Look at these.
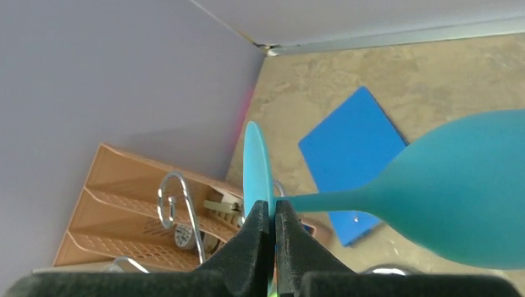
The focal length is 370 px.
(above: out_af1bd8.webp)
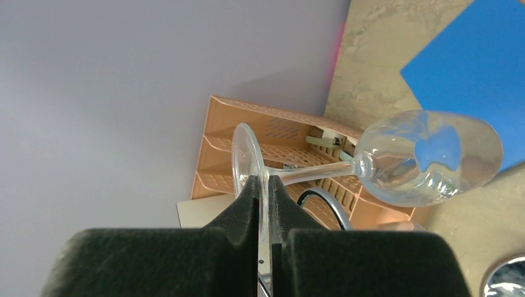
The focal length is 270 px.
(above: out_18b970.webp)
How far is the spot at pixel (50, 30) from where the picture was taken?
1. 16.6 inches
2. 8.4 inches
1. 16.6 inches
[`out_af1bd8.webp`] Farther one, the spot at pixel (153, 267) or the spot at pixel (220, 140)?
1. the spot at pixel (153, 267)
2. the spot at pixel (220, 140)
2. the spot at pixel (220, 140)
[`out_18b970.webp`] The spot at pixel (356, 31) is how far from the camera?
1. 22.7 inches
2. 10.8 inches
1. 22.7 inches
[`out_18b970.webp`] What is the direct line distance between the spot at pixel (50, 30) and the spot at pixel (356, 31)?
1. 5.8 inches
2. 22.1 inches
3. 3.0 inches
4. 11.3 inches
2. 22.1 inches
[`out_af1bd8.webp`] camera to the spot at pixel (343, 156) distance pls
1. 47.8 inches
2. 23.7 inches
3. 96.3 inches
2. 23.7 inches
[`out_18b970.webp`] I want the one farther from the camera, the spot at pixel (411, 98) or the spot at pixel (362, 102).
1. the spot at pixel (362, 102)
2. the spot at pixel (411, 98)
1. the spot at pixel (362, 102)
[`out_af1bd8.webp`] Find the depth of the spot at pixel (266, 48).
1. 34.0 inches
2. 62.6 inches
1. 34.0 inches
